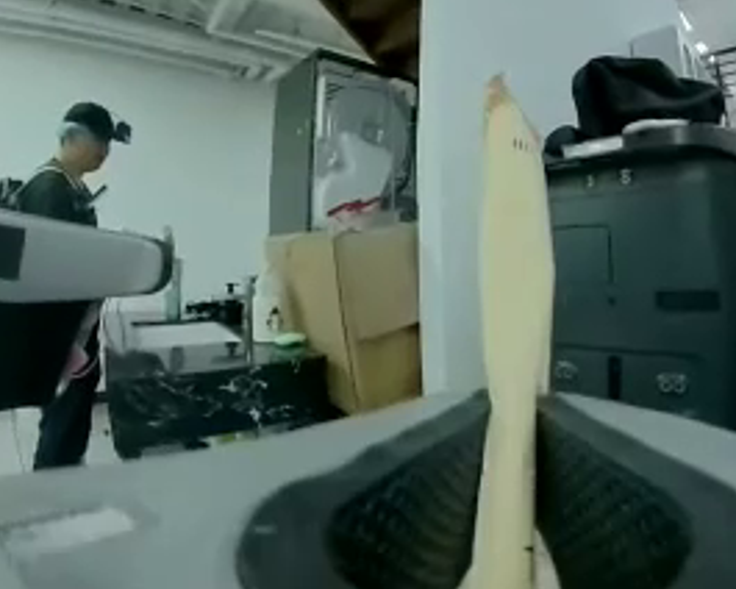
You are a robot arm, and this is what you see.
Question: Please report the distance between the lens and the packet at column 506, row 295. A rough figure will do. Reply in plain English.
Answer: Close to 11 cm.

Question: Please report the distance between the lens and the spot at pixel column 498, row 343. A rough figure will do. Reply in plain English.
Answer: Close to 10 cm.

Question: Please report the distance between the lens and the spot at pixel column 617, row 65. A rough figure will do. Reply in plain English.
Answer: Close to 71 cm.

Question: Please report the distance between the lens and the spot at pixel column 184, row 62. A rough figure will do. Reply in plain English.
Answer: Close to 314 cm.

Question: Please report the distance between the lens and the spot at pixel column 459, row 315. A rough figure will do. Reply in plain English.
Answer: Close to 108 cm.

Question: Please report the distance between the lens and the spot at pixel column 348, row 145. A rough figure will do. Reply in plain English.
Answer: Close to 185 cm.

